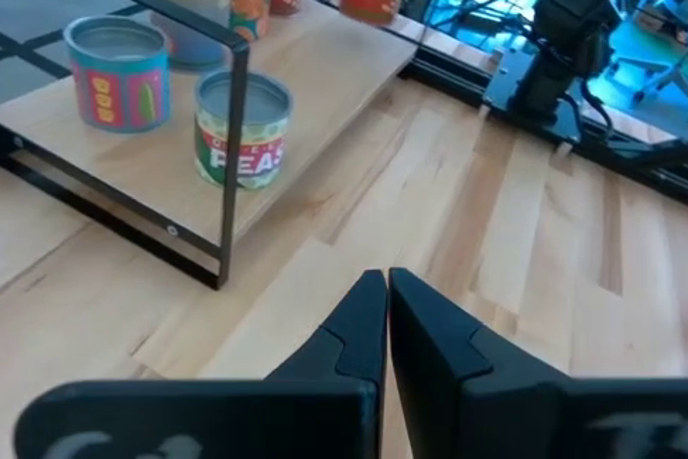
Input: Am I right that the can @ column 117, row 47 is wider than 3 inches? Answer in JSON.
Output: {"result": false}
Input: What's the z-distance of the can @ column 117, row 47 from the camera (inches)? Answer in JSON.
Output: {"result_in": 12.4}
